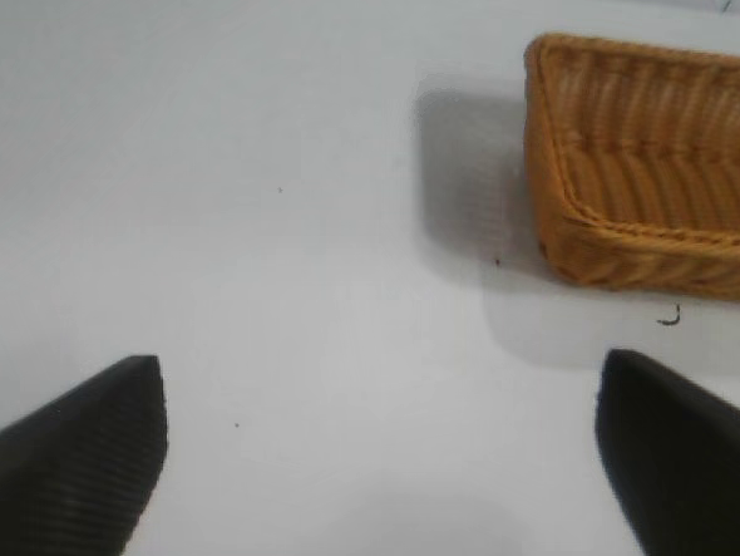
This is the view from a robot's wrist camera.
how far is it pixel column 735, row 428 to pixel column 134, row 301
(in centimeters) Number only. 38.8
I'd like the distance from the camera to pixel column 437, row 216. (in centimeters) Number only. 48.1
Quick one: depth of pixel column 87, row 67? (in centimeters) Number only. 52.0
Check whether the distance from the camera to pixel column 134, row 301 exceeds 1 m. Nope.
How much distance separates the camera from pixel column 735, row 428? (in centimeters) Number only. 8.8
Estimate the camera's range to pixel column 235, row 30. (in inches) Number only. 22.0
